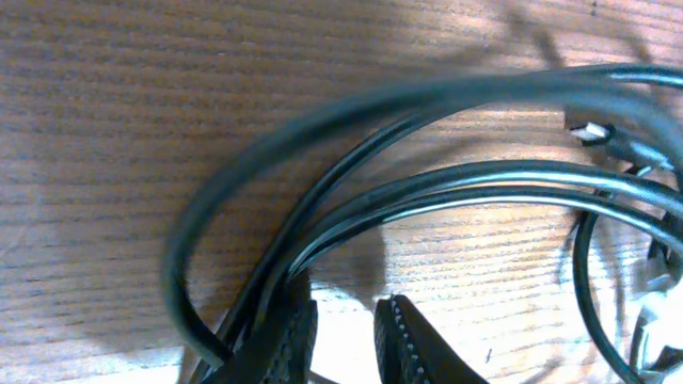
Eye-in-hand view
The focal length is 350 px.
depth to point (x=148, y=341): 0.086 meters
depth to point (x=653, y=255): 0.140 meters
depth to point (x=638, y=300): 0.147 meters
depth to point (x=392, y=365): 0.087 meters
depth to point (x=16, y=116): 0.067 meters
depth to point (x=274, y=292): 0.091 meters
